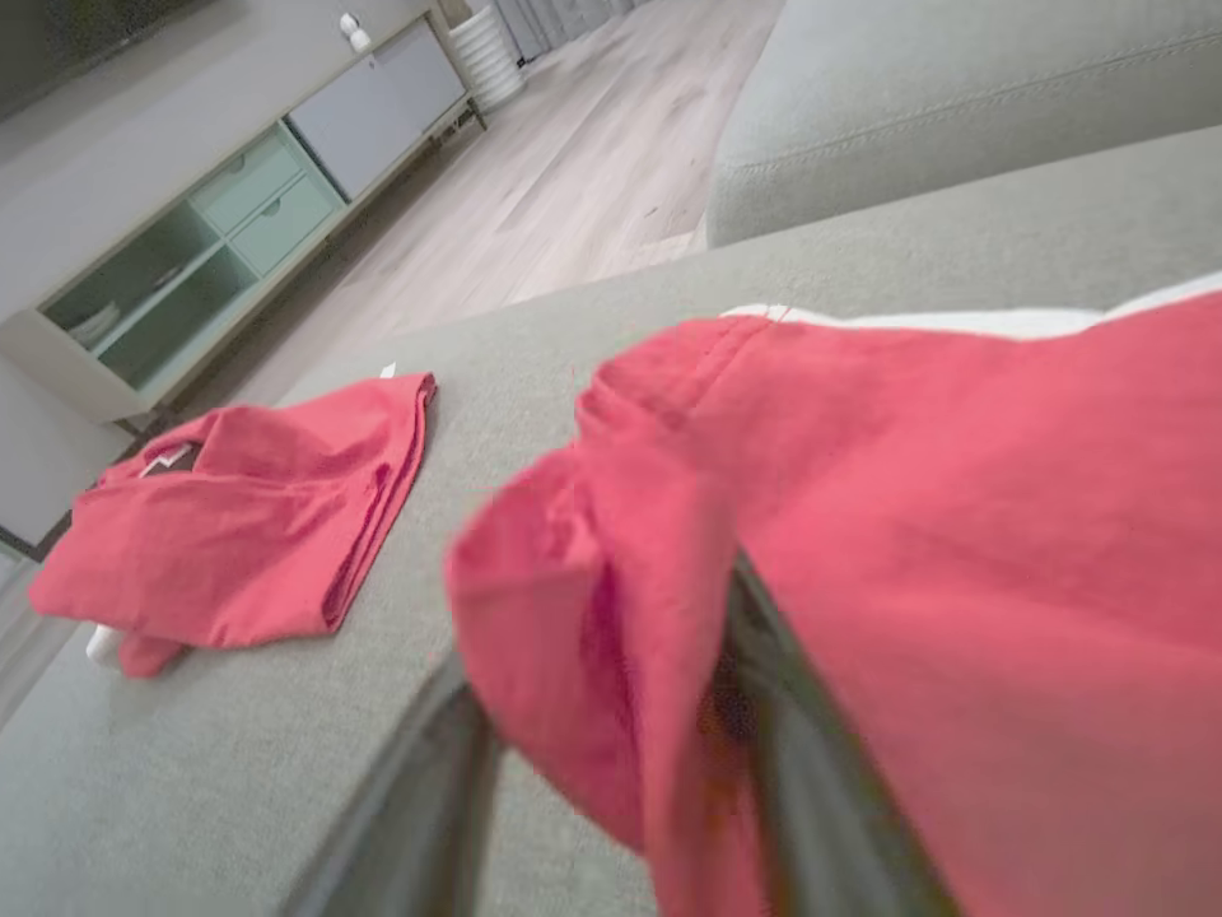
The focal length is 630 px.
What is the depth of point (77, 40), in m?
1.731
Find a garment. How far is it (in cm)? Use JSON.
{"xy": [210, 555], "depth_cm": 30.1}
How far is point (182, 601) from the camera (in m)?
0.295
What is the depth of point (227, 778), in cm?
24.4
